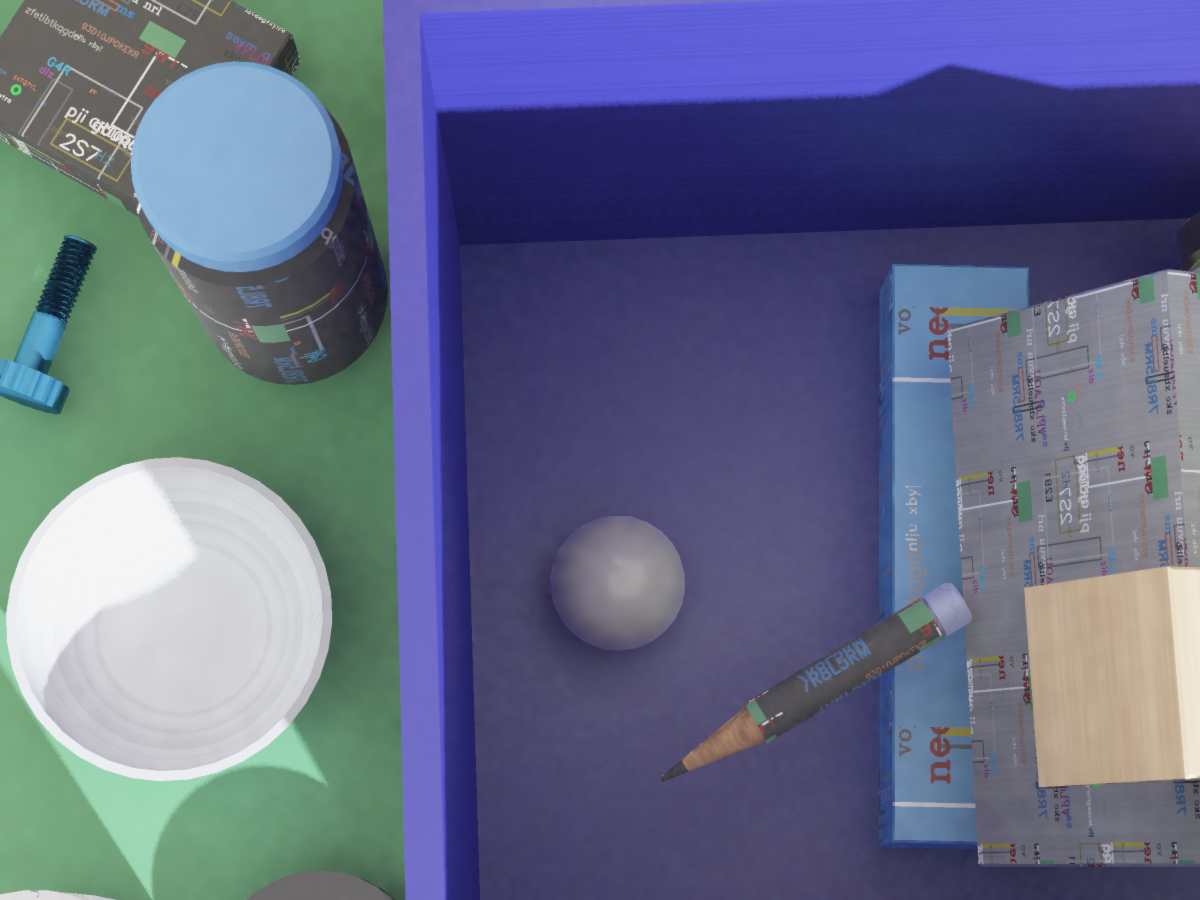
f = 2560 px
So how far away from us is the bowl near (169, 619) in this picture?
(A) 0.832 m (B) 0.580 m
(A) 0.832 m
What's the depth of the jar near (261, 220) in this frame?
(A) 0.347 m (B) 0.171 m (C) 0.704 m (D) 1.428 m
(C) 0.704 m
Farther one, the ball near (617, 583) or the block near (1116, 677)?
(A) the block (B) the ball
(B) the ball
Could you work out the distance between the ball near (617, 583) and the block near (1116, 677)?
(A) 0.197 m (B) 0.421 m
(A) 0.197 m
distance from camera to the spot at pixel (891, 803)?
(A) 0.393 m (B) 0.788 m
(B) 0.788 m
